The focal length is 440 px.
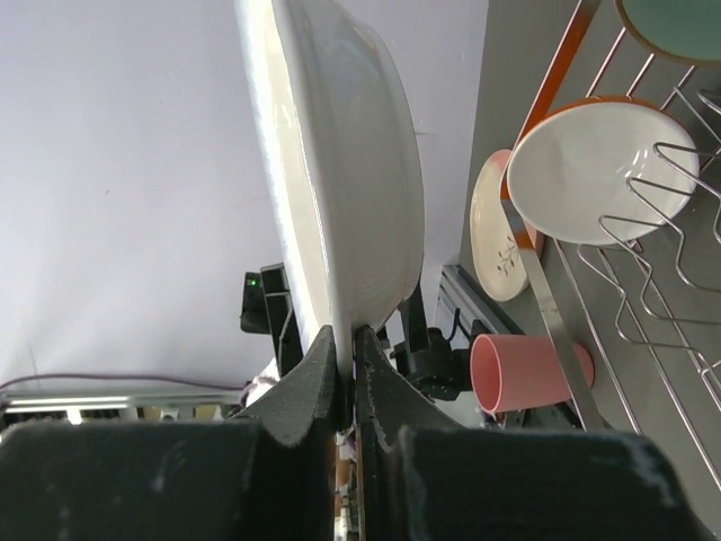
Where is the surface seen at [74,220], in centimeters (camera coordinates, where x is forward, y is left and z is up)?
(79.6, 52.0, 9.8)

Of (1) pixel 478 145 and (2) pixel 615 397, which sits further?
(1) pixel 478 145

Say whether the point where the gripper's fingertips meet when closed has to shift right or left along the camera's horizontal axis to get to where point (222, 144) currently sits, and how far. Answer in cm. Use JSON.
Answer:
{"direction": "left", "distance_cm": 24.1}

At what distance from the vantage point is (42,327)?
864mm

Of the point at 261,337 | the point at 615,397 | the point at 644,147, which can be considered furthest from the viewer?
the point at 261,337

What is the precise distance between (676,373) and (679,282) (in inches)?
2.77

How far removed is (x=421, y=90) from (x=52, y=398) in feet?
3.158

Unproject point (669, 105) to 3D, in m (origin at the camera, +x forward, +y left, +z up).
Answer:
(0.333, -0.236, 0.129)

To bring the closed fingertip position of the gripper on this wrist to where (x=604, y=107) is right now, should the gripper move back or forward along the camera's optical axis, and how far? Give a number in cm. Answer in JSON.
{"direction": "forward", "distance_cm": 12.0}

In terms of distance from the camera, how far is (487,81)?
0.676 meters

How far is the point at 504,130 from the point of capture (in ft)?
2.050

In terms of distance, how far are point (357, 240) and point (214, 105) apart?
0.732 metres

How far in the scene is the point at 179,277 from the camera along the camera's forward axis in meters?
0.860

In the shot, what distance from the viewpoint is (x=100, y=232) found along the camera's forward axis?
0.809 m

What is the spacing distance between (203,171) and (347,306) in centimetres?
75.4

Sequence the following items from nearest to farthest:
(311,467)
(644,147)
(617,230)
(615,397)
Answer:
(311,467), (644,147), (617,230), (615,397)

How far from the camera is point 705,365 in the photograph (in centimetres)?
31.0

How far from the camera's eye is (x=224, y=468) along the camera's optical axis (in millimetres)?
32

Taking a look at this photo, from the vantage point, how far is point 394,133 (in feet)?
0.473

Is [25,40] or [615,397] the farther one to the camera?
[25,40]

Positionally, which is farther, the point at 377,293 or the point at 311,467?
the point at 377,293

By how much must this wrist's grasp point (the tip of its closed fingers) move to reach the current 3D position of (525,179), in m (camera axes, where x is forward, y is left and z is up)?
(0.178, -0.126, 0.090)

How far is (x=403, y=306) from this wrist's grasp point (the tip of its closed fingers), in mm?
244

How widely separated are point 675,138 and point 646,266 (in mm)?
134

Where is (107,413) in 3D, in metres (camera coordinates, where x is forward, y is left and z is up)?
(0.944, 0.546, -0.300)

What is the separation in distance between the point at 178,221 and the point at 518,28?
0.640 meters

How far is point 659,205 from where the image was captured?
0.302 metres
